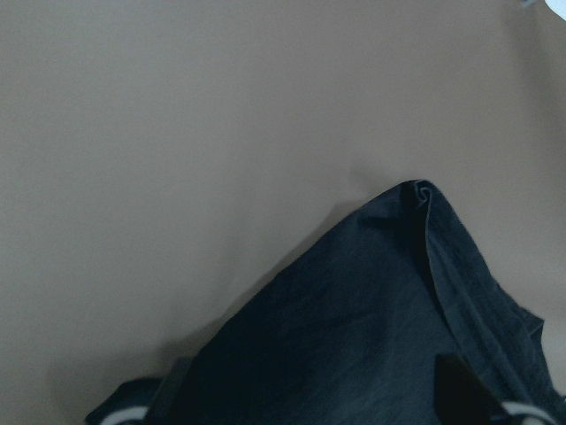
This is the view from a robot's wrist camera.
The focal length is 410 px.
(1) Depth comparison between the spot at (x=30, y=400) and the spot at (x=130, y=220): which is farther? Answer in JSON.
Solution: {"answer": "spot at (x=130, y=220)"}
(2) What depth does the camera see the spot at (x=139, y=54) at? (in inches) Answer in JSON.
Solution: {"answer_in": 10.7}
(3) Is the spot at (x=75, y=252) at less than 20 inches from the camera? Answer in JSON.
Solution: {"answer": true}
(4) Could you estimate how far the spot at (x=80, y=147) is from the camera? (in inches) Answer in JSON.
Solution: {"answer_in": 9.4}
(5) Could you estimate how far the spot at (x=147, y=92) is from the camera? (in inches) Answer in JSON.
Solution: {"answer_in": 10.5}
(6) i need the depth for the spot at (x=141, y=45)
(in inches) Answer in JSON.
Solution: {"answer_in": 10.8}
